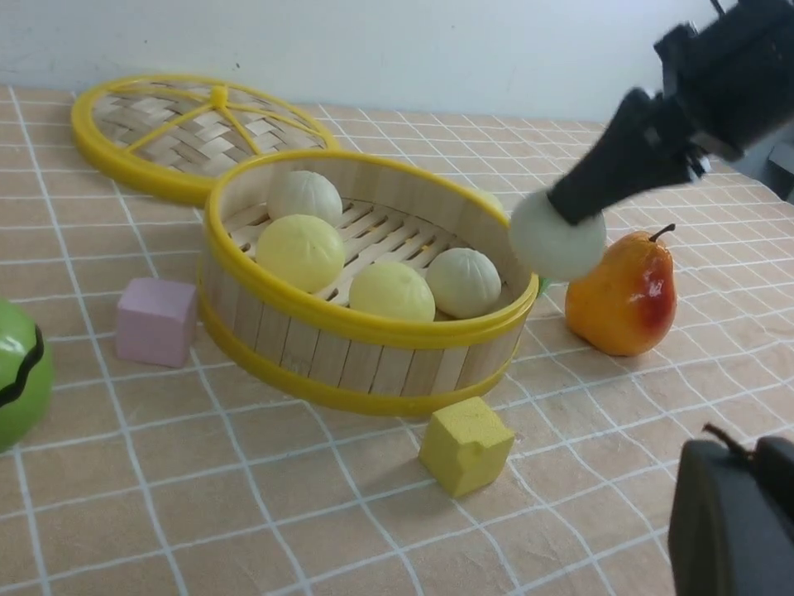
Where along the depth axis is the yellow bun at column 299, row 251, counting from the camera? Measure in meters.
0.460 meters
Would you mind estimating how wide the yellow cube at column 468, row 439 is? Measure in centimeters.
4.8 centimeters
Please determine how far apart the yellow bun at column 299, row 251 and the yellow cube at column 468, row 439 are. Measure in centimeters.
16.1 centimeters
